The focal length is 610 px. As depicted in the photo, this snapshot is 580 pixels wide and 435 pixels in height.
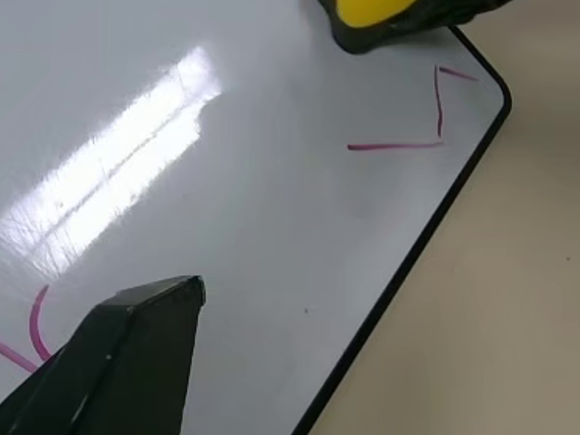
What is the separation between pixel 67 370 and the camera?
68 mm

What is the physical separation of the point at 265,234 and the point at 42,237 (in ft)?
0.21

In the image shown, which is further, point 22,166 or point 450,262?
point 450,262

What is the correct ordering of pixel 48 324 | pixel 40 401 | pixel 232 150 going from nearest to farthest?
pixel 40 401 < pixel 48 324 < pixel 232 150

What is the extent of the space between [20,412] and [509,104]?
258 mm

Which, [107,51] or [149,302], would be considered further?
[107,51]

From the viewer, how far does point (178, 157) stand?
19.6cm

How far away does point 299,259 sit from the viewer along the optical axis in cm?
20.3

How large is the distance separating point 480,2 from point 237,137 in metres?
0.10

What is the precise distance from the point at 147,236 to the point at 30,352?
44mm

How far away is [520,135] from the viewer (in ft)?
0.88

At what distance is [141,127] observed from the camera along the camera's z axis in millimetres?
194

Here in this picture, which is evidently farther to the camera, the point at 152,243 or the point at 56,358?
the point at 152,243

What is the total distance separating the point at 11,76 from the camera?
0.18 meters

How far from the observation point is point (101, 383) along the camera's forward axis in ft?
0.22

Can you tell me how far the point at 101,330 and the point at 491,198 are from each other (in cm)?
20.2

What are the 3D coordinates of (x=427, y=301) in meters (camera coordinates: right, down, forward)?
(0.050, 0.031, 0.218)

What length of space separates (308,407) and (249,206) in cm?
6.7

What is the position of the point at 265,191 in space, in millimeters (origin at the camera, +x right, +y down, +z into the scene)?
(-8, -9, 206)

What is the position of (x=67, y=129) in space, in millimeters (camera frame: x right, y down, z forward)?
(-63, -25, 183)

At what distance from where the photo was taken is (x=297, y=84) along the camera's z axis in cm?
22.8

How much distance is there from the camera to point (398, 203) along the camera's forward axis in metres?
0.23

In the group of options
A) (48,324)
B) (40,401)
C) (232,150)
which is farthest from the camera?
(232,150)
